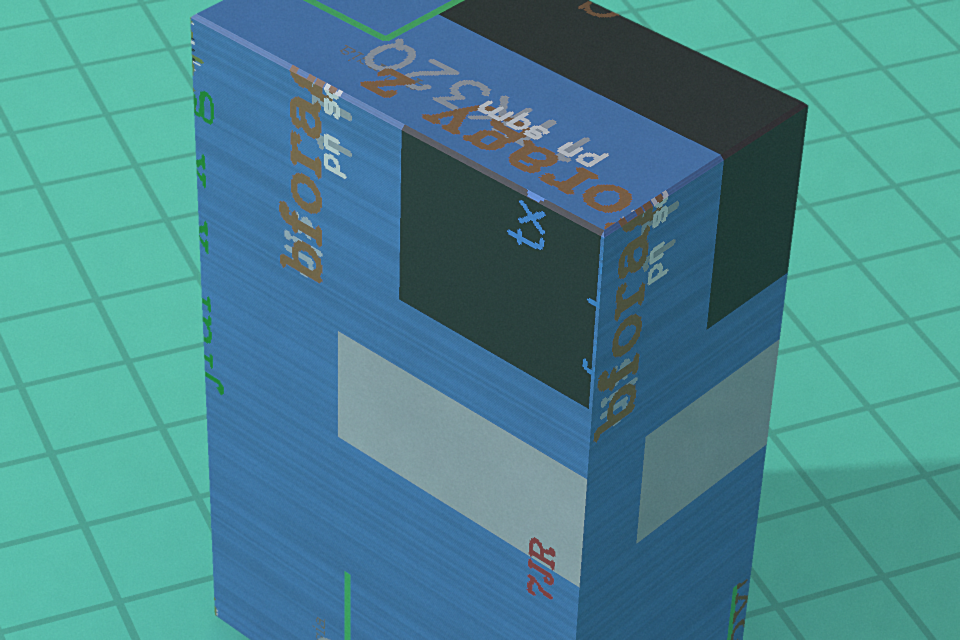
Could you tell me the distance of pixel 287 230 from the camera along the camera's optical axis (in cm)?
50.3

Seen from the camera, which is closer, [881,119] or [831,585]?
[831,585]

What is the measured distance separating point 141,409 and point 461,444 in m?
0.166

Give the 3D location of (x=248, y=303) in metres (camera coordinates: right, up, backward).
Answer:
(-0.045, 0.003, -0.523)

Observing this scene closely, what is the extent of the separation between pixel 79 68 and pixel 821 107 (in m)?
0.210

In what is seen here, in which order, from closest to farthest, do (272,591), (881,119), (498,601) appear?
(498,601) < (272,591) < (881,119)

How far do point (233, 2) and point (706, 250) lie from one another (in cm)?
10.1

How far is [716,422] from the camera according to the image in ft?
1.652

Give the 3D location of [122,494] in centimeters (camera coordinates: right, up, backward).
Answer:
(-8.2, -4.0, -61.8)

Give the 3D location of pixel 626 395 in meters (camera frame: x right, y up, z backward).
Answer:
(0.026, -0.013, -0.472)

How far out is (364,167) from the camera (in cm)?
47.8

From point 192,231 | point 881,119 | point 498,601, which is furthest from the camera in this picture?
point 881,119

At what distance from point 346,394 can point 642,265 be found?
8.2cm

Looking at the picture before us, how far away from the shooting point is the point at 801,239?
2.316 ft

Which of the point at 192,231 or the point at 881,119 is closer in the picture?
the point at 192,231

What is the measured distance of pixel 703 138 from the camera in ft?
1.528

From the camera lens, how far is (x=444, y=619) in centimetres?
52.5

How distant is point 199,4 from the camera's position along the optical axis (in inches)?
31.17

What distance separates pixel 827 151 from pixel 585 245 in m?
0.305

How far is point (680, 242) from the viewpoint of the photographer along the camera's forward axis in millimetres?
463

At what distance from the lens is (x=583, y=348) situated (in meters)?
0.459

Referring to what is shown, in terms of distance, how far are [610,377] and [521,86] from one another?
0.055 m

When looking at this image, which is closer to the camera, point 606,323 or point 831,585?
point 606,323
